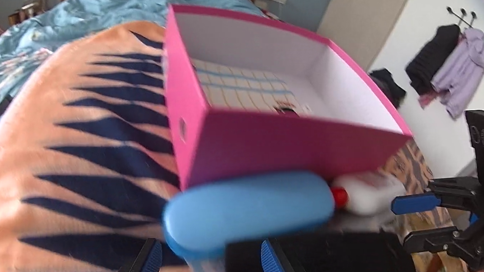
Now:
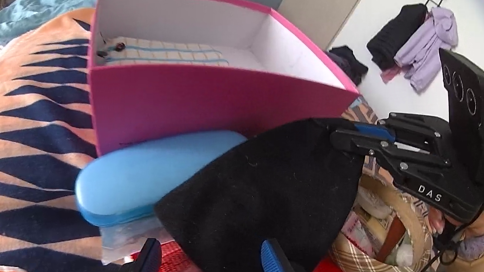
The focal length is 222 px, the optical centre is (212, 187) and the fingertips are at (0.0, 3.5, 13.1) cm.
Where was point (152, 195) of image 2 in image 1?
[245, 234]
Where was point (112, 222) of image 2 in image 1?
[203, 257]
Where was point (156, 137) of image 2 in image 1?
[241, 175]
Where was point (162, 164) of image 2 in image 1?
[252, 204]
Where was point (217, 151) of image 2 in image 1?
[303, 195]
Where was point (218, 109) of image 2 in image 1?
[298, 153]
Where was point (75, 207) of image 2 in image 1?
[160, 237]
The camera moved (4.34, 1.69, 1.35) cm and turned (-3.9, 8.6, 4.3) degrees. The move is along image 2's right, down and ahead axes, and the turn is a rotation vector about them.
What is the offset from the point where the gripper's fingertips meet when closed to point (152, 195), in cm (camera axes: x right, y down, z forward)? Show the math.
Match in image 1: (245, 234)
Lens distortion: small
Without the rotation = (245, 234) rotated by (3.9, -8.6, -4.3) degrees = (214, 217)
Disparity in x = 214 - 152 = 62 px
Pixels from centre = 214 - 212 = 2 px
Depth = (focal length × move right - pixels from centre × move ahead) / disparity = (222 × 4.34 - 2 × 1.35) / 62 = (963.48 - 2.7) / 62 = 960.78 / 62 = 15.5 cm
Right of the camera = (x - centre x) × depth / focal length = (152 - 212) × 15.5 / 222 = -4.2 cm
Down from the camera = (y - centre y) × depth / focal length = (195 - 187) × 15.5 / 222 = 0.6 cm
From the fingertips = (right, down, depth) - fingertips = (-4.2, 0.6, 15.5) - (0.0, 3.5, 13.1) = (-4.2, -2.9, 2.4) cm
Between the fingers? no
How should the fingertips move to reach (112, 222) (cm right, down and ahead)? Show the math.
Match in image 1: (203, 257)
Lens distortion: too large to triangulate
Estimated depth ≈ 14.5 cm
Right of the camera ≈ -7.1 cm
Down from the camera ≈ 2.5 cm
From the fingertips = (right, down, depth) - fingertips = (-7.1, 2.5, 14.5) - (0.0, 3.5, 13.1) = (-7.1, -1.0, 1.4) cm
Between the fingers? no
